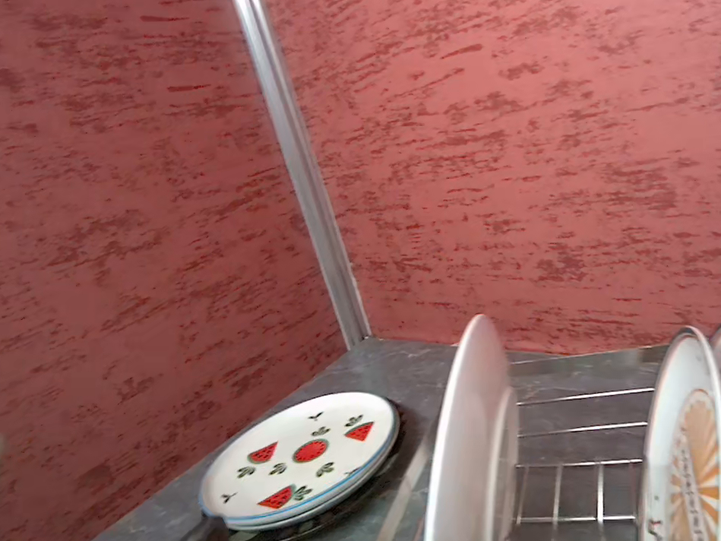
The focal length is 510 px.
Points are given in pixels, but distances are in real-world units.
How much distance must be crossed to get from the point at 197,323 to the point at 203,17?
41.8cm

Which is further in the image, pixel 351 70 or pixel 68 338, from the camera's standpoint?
pixel 351 70

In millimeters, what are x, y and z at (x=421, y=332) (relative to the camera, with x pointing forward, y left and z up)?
(870, -109, -98)

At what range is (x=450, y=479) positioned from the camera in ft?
0.82

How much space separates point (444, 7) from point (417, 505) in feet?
1.71

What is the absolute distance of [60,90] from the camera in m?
0.70

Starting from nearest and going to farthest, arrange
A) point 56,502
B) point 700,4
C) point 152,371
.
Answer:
point 700,4 < point 56,502 < point 152,371

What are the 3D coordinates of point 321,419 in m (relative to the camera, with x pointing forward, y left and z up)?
(0.661, 0.039, -0.171)

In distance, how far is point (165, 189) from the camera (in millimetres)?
778

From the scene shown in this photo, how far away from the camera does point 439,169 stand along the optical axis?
70.9cm

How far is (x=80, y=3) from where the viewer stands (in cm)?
71.5

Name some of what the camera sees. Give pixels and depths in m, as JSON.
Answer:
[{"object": "lone plate", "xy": [466, 500], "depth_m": 0.256}]

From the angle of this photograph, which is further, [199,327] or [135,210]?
[199,327]

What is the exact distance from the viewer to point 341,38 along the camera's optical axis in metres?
0.75

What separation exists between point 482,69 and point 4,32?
0.54 meters

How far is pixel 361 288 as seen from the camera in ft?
3.09

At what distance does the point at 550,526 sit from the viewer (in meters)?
0.41

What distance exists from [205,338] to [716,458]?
2.325 ft
